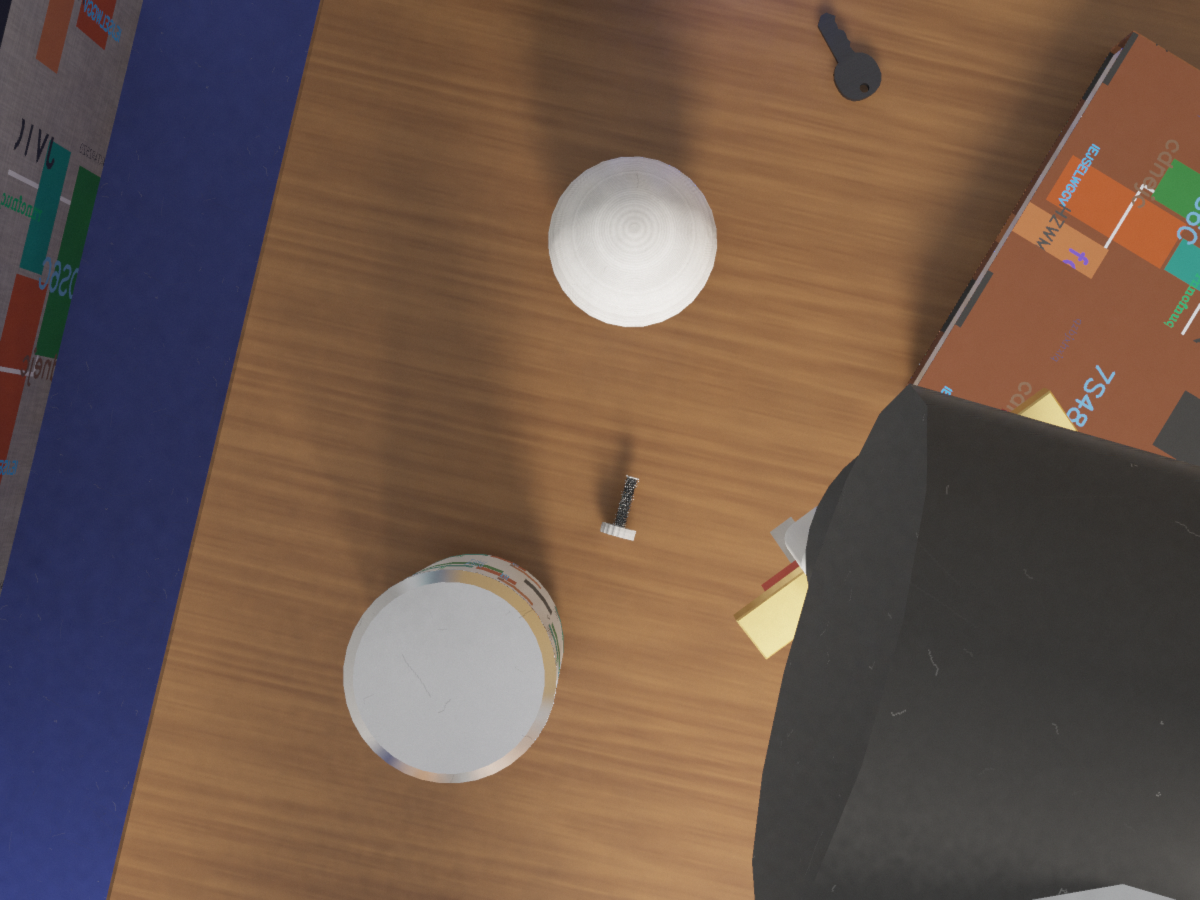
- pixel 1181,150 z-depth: 0.609 meters
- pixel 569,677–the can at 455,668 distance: 0.117 meters
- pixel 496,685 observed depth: 0.524 meters
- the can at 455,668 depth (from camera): 0.524 meters
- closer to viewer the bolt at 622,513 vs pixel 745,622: Pixel 745,622
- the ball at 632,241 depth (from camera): 0.570 meters
